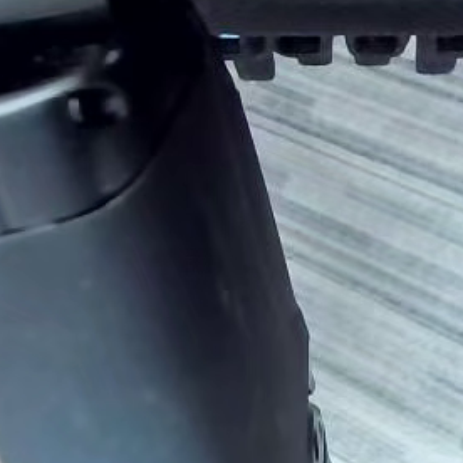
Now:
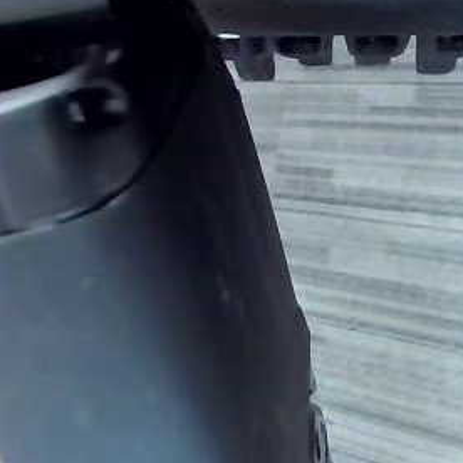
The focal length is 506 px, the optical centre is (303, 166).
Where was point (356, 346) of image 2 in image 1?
hidden
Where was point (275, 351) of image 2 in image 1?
on the gripper
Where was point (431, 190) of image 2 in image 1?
[409, 147]
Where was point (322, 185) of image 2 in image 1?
[300, 111]
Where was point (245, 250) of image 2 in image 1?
on the gripper
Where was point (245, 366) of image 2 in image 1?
on the gripper
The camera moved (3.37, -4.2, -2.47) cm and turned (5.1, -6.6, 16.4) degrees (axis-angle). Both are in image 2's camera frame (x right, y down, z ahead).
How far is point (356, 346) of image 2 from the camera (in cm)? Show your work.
Match in image 1: hidden, so can't triangulate
Estimated depth ~ 63.2 cm
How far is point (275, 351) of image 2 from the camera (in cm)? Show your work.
Match in image 1: it moves with the camera, so can't triangulate
Estimated depth ~ 8.4 cm
